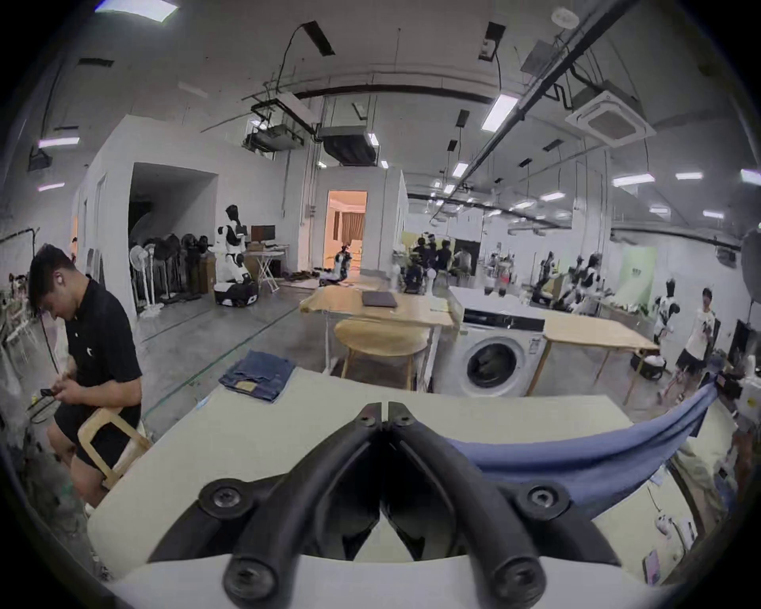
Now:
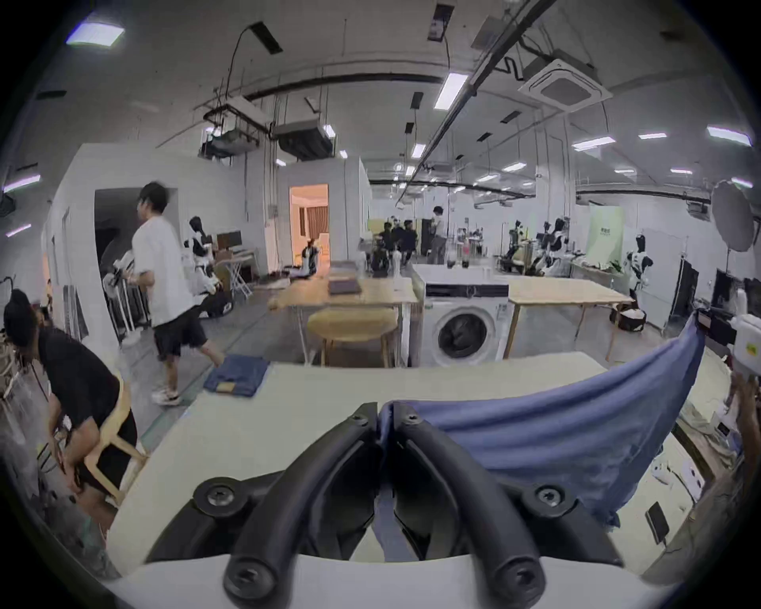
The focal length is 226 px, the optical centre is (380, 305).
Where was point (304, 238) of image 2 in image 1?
[336, 242]
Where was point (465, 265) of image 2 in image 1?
[502, 294]
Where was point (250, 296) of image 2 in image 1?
[277, 291]
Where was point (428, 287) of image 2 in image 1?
[466, 312]
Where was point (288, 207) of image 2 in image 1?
[325, 209]
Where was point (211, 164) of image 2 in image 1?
[253, 156]
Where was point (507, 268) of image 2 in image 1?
[536, 299]
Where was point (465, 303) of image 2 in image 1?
[501, 333]
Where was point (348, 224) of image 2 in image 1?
[382, 234]
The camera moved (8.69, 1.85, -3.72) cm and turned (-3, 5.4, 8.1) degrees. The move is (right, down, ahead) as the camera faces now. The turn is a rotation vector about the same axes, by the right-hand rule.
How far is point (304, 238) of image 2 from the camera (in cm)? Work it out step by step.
In image 1: (336, 242)
Lens distortion: small
Without the rotation = (336, 242) rotated by (3, -5.4, -8.1) degrees = (303, 236)
Parallax in y = 236 − 238 = -2 px, too small to triangulate
Depth by eye ≈ 630.3 cm
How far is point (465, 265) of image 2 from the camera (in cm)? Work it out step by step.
In image 1: (502, 294)
Lens distortion: too large to triangulate
Depth by eye ≈ 172.3 cm
